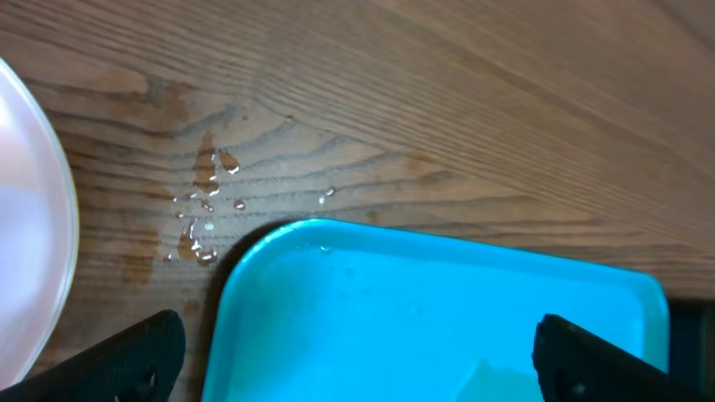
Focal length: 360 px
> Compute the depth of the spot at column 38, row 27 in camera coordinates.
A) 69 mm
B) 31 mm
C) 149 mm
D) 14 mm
C)
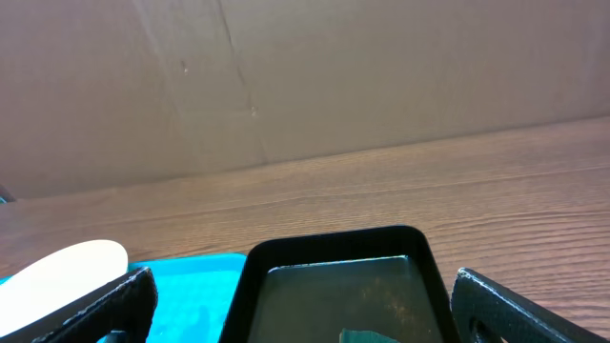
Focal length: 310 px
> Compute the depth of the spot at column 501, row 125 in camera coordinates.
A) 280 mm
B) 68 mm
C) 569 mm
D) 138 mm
C)
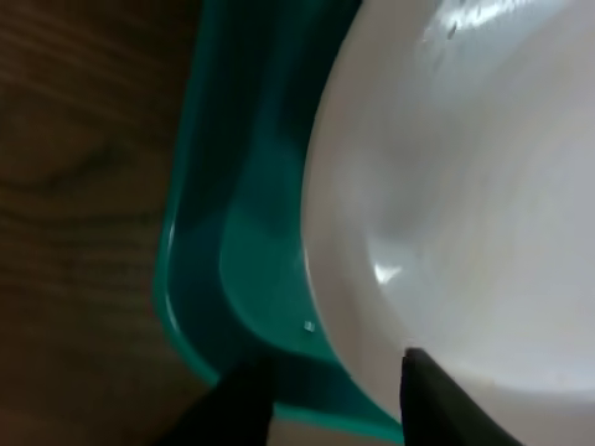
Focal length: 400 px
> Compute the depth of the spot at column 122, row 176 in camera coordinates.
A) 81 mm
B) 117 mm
B)
